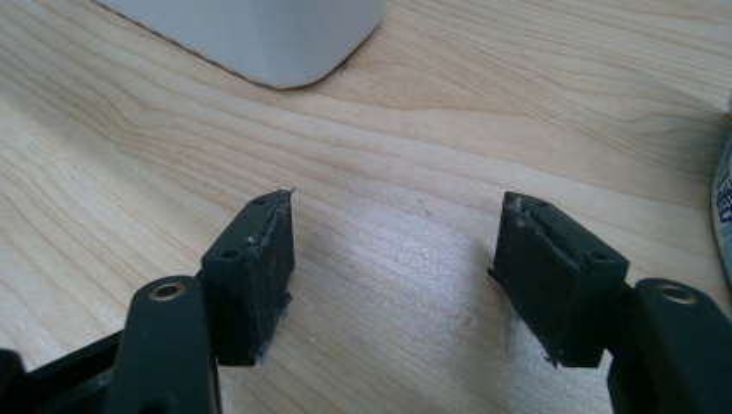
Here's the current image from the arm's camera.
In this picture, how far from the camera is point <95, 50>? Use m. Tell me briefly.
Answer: The estimated depth of point <95, 50> from the camera is 0.150 m.
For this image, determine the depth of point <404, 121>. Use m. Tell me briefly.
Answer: Measured from the camera, point <404, 121> is 0.133 m away.
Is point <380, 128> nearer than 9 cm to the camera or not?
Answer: no
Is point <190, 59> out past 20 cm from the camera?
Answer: no
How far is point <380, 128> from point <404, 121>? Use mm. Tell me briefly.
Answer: A straight line from point <380, 128> to point <404, 121> would be 9 mm long.
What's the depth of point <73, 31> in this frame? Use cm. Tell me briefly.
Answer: Point <73, 31> has a depth from the camera of 15.6 cm.
